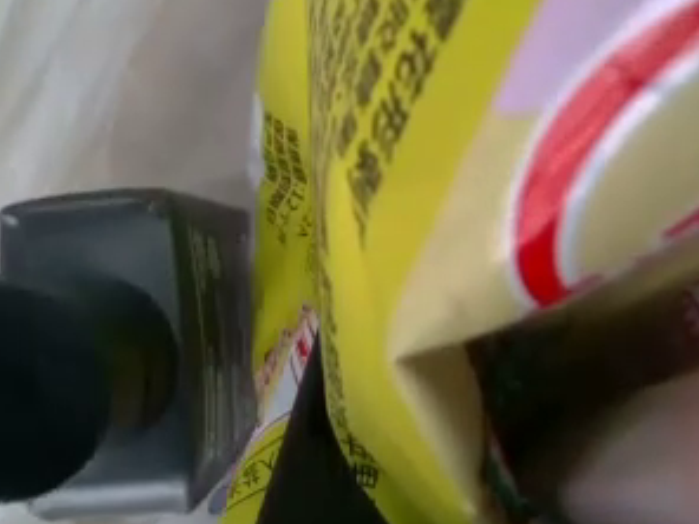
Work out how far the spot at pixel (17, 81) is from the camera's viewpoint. 166 millimeters
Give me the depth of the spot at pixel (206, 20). 205 millimeters
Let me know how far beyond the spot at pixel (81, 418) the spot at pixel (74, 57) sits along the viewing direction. 67 millimeters
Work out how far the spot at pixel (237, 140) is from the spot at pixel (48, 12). 76 millimeters
